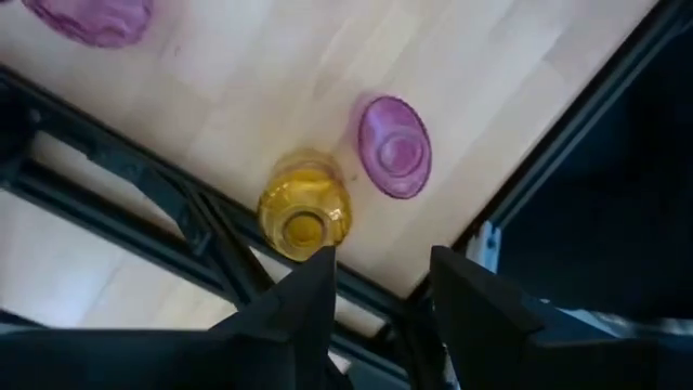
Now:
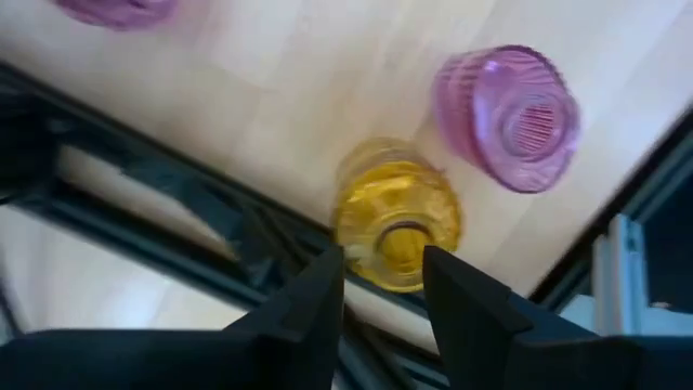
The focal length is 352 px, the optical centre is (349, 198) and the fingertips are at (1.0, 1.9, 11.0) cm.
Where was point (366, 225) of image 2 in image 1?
[278, 212]
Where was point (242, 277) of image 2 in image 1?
[184, 250]
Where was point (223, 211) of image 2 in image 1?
[174, 196]
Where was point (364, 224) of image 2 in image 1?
[277, 211]
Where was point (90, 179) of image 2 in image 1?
[57, 161]
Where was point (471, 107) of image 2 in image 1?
[361, 136]
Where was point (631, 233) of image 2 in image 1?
[493, 236]
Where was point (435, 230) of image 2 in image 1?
[327, 219]
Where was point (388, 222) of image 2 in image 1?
[293, 211]
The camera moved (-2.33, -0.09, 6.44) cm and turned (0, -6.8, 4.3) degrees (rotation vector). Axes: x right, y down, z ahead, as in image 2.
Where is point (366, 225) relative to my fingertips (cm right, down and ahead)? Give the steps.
Same point in image 1: (278, 212)
Lens distortion: small
Without the rotation = (278, 212) rotated by (0, 6.8, -4.3) degrees = (322, 215)
Shift in x = 322 − 366 = -44 px
Pixels from centre = 322 − 349 = -27 px
Depth = (focal length × move right − pixels from centre × move ahead) ÷ shift = (352 × (-2.33) − (-27) × 6.44) ÷ (-44) = (-820.16 − (-173.88)) ÷ (-44) = -646.28 ÷ (-44) = 14.7 cm
Right of the camera = (x − centre x) × depth ÷ focal length = (366 − 349) × 14.7 ÷ 352 = 0.7 cm
Down from the camera = (y − centre y) × depth ÷ focal length = (225 − 198) × 14.7 ÷ 352 = 1.1 cm
Offset = (right, down, depth) − fingertips = (0.7, 1.1, 14.7) − (1.0, 1.9, 11.0) = (-0.3, -0.8, 3.7) cm
Between the fingers? no
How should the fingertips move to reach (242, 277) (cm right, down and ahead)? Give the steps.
Same point in image 1: (184, 250)
Lens distortion: small, but the point shifts too little to triangulate reliably
Depth ≈ 25.3 cm
Right of the camera = (x − centre x) × depth ÷ focal length = (242 − 349) × 25.3 ÷ 352 = -7.7 cm
Down from the camera = (y − centre y) × depth ÷ focal length = (277 − 198) × 25.3 ÷ 352 = 5.7 cm
Offset = (right, down, depth) − fingertips = (-7.7, 5.7, 25.3) − (1.0, 1.9, 11.0) = (-8.7, 3.8, 14.3) cm
Between the fingers? no
